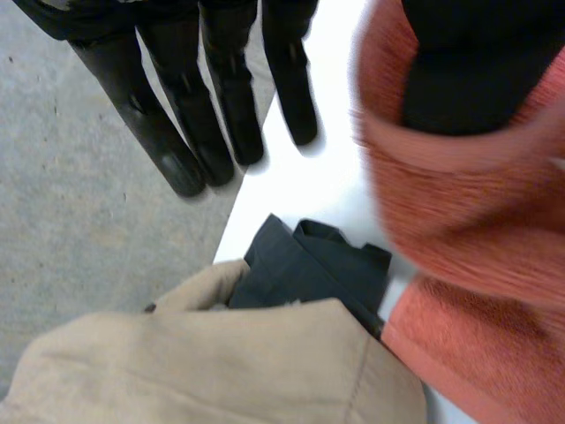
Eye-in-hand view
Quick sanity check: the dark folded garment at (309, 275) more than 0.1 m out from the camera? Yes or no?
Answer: Yes
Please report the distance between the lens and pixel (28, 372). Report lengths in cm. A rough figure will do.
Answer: 23 cm
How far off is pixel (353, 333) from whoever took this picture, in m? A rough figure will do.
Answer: 0.17 m
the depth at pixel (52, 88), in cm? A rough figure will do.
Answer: 42 cm
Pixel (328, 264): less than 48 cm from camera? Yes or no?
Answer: Yes
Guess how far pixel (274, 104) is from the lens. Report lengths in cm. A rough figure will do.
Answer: 52 cm
